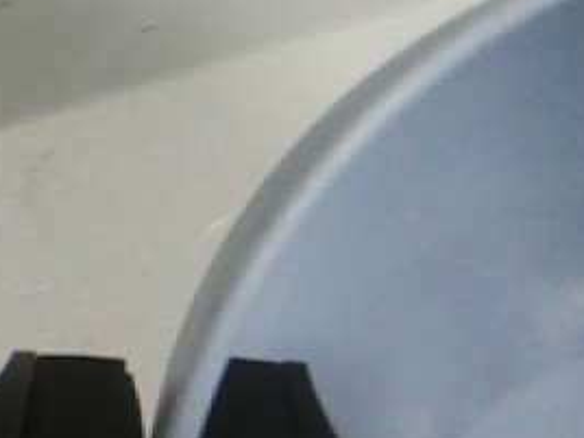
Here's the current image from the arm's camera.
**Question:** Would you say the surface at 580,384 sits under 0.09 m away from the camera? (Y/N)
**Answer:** N

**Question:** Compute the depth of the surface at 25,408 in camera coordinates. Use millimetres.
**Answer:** roughly 101 mm

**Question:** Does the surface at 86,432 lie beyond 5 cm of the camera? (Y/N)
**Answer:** Y

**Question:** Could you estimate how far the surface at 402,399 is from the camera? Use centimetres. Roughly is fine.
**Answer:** roughly 15 cm

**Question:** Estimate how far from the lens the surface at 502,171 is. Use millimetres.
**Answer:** roughly 140 mm

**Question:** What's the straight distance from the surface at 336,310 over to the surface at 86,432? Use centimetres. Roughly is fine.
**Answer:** roughly 5 cm

